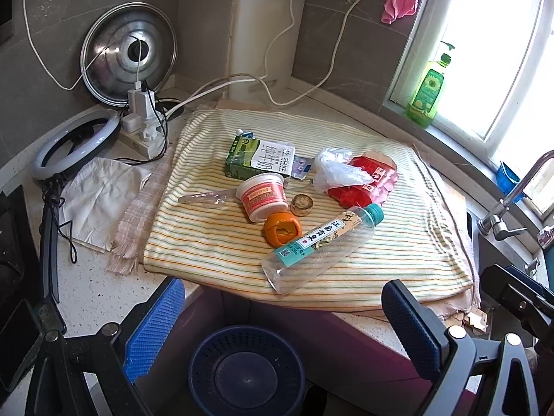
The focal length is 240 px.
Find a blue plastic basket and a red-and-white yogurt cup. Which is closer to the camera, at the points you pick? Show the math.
Blue plastic basket: at (246, 374), depth ≈ 60.5 cm
Red-and-white yogurt cup: at (261, 196), depth ≈ 31.1 cm
Compare the depths: 31.1 < 60.5
Closer to the camera: red-and-white yogurt cup
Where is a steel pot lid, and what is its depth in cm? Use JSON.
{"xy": [104, 73], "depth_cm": 39.4}
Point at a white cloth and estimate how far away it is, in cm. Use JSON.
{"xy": [98, 197], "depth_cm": 32.9}
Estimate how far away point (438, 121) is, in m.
0.627
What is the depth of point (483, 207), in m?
0.557
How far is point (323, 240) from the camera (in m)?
0.280
